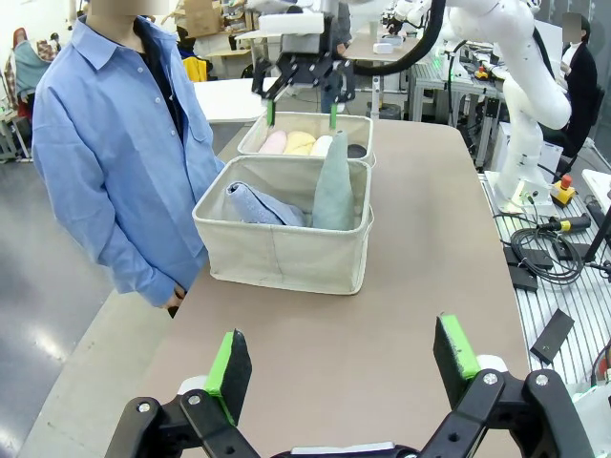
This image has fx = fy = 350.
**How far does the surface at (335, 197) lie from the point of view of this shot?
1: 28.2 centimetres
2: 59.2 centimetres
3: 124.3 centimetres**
2: 59.2 centimetres

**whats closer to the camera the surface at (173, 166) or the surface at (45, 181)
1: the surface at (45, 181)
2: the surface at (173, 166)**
1: the surface at (45, 181)

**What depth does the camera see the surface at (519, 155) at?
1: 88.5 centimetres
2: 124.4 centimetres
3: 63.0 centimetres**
1: 88.5 centimetres

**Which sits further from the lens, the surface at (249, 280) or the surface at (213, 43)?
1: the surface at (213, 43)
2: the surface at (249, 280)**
1: the surface at (213, 43)

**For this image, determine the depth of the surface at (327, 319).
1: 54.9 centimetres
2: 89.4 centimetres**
1: 54.9 centimetres

